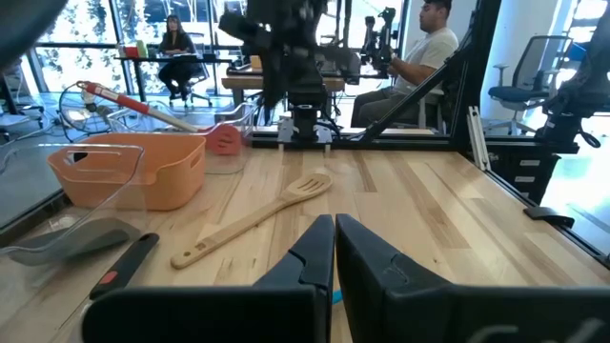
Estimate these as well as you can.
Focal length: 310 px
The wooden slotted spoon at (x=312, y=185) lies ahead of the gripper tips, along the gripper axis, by 16.0 in.
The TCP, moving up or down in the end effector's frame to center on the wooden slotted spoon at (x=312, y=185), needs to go 5.8 in down.
